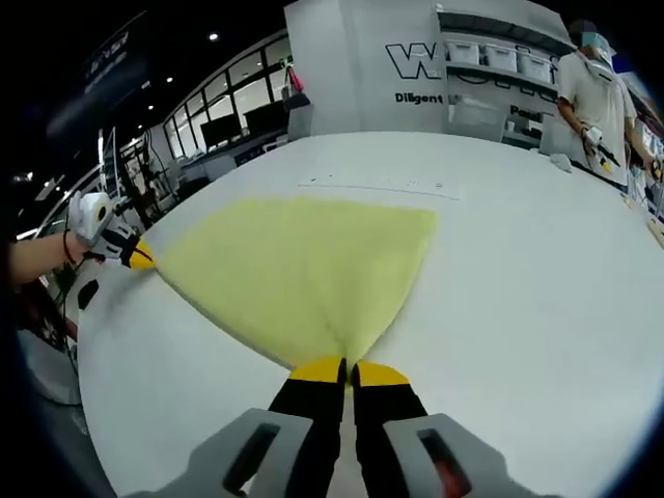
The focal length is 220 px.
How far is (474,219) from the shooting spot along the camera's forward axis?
22.7cm

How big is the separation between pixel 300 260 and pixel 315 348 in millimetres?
94

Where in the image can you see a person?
[593, 93]

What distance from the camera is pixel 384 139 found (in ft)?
2.109

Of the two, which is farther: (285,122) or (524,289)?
(285,122)

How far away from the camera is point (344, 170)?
0.414 m

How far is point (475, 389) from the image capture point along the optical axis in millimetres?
98

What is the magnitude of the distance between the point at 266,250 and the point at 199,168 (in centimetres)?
255.1

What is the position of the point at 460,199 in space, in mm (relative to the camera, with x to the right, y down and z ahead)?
(160, -85, 267)

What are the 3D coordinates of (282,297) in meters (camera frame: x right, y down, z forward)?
(-0.050, 0.030, 0.171)

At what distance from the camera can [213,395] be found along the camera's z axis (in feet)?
0.374

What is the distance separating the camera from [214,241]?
0.264 metres

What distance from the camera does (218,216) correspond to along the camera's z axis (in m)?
0.333

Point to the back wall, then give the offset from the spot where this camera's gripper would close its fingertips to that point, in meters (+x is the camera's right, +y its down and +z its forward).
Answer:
[342,73], offset (-0.035, -2.159, 1.663)

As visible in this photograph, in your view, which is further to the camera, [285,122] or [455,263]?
[285,122]

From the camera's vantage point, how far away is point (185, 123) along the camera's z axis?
3757 mm

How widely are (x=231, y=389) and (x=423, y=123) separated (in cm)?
257.9

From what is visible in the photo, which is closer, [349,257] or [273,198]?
[349,257]
